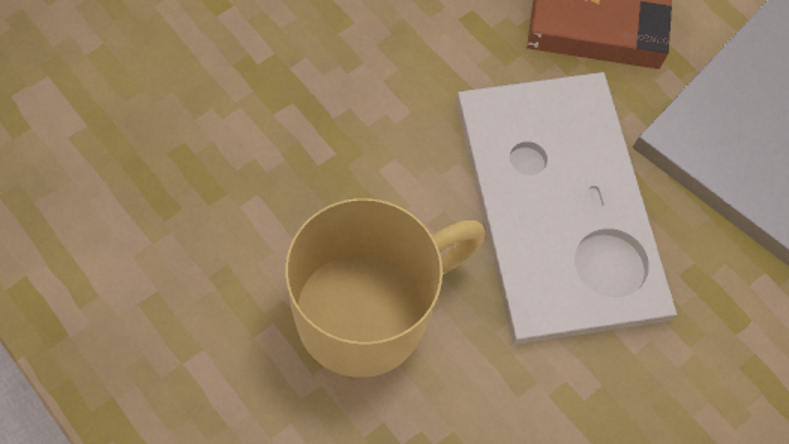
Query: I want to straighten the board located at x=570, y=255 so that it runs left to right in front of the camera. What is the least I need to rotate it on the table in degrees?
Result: 80 deg
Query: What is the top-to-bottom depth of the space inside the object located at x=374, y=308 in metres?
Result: 0.07 m
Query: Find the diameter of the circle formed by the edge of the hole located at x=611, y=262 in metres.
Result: 0.04 m
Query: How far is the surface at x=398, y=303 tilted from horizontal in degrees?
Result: 0 deg
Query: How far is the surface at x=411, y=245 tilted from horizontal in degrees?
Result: 89 deg
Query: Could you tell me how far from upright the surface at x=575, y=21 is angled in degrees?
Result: 90 deg
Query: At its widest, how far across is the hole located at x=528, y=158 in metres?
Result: 0.02 m
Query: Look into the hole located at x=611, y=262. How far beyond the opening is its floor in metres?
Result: 0.01 m
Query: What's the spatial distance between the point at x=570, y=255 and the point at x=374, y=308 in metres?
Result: 0.12 m
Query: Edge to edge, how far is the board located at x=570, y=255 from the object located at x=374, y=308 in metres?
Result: 0.02 m
